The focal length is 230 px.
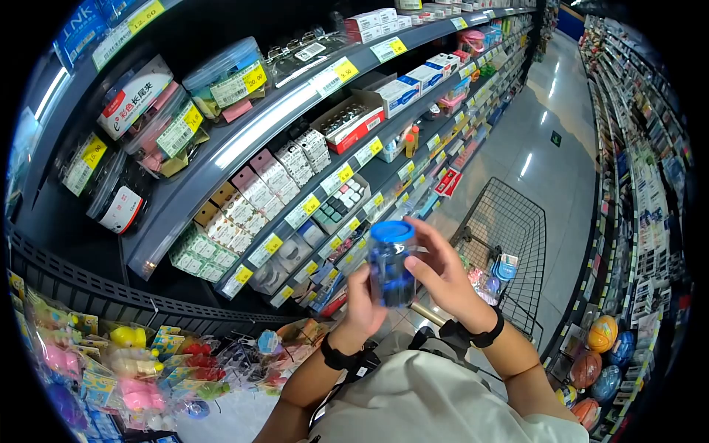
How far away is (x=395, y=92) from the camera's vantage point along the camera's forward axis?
0.512 metres

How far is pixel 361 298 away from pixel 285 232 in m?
0.262

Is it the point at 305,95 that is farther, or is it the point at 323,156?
the point at 323,156

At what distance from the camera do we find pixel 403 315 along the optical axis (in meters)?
1.379

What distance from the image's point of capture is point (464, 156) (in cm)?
142.5

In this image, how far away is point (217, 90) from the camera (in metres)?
0.213

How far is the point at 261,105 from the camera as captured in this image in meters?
0.273

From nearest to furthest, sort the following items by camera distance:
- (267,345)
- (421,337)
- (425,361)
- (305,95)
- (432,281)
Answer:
(432,281) < (305,95) < (425,361) < (421,337) < (267,345)

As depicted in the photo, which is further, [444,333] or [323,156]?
[323,156]

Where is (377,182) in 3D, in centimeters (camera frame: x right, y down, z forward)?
(8.6, -13.8, 77.3)

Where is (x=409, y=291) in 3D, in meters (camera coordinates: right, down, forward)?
(0.084, 0.101, 0.315)

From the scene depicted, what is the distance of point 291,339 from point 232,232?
20.91 inches

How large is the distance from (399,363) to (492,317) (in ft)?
0.609

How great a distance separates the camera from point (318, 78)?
0.957ft

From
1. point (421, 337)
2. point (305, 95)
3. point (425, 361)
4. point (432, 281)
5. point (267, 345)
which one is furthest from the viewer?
point (267, 345)

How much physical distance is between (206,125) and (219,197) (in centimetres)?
16.4

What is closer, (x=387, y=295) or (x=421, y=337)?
(x=387, y=295)

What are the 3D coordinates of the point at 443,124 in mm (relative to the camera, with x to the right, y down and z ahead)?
(381, -413, 838)

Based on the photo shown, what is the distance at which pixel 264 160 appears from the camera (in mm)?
422

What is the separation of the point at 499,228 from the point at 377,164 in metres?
0.821

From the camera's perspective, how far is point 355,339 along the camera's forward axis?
32.7 cm

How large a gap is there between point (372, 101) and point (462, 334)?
1.831 feet

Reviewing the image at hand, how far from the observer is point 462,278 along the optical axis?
26.9 cm
